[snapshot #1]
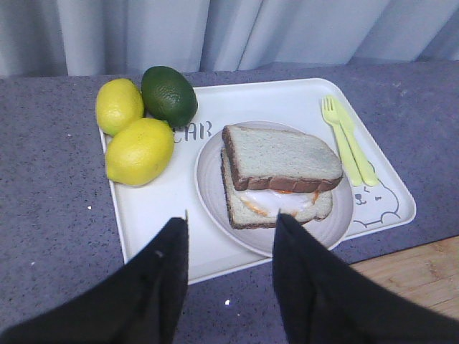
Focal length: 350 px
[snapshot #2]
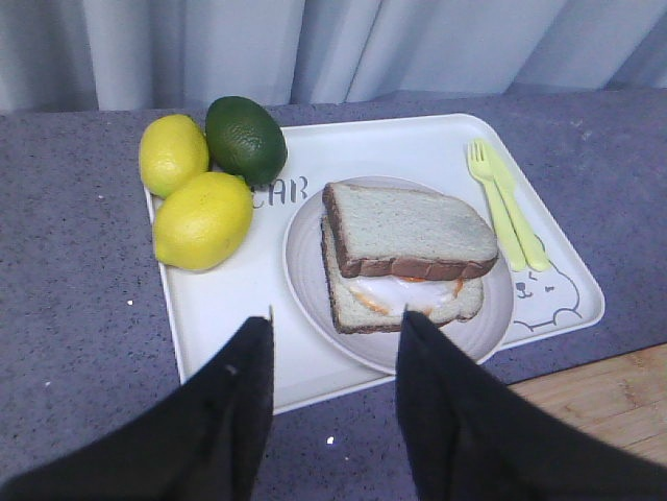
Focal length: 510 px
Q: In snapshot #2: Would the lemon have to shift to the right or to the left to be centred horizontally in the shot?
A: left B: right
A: B
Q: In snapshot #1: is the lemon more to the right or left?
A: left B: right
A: A
